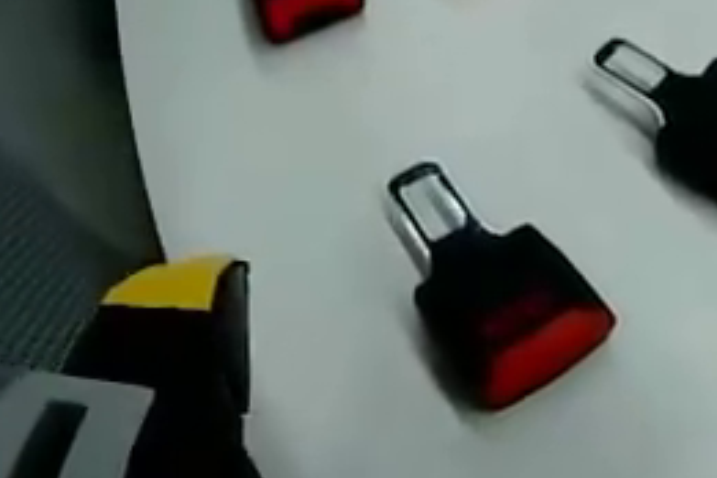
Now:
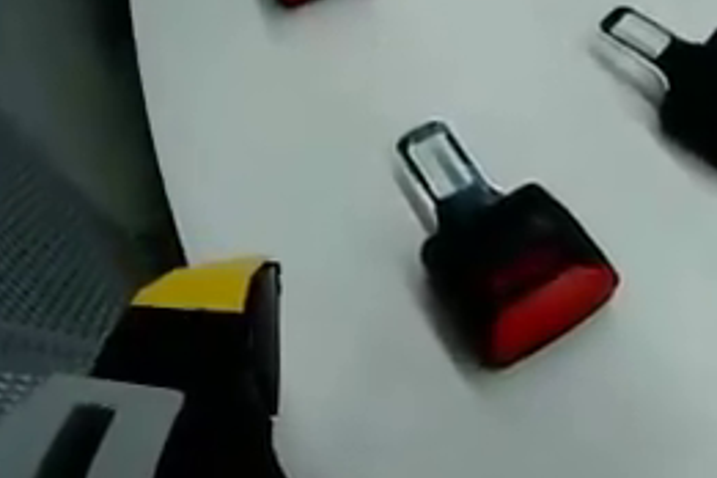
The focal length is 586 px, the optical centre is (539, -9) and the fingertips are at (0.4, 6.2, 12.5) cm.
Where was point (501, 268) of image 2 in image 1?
[496, 311]
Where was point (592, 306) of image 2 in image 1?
[588, 346]
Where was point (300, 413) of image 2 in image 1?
[292, 446]
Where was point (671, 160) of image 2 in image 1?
[668, 195]
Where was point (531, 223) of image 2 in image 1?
[526, 266]
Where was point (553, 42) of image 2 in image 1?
[547, 75]
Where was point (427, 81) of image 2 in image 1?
[418, 118]
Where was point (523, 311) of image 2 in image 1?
[518, 354]
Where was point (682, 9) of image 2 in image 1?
[676, 42]
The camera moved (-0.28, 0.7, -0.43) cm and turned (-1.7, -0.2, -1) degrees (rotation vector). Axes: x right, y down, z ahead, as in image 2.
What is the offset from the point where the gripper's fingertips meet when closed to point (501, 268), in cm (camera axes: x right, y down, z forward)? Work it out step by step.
Match in image 1: (496, 311)
Lens distortion: too large to triangulate
Estimated depth ~ 16.2 cm
Right of the camera ~ -1.2 cm
Down from the camera ~ 8.3 cm
Offset = (right, down, depth) - fingertips = (-1.2, 8.3, 16.2) - (0.4, 6.2, 12.5) = (-1.6, 2.1, 3.7) cm
If I closed now, would that point be between the fingertips? no
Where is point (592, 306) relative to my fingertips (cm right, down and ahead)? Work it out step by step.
Match in image 1: (588, 346)
Lens distortion: too large to triangulate
Estimated depth ~ 16.6 cm
Right of the camera ~ 1.7 cm
Down from the camera ~ 10.0 cm
Offset = (right, down, depth) - fingertips = (1.7, 10.0, 16.6) - (0.4, 6.2, 12.5) = (1.3, 3.8, 4.1) cm
If I closed now, would that point be between the fingertips? no
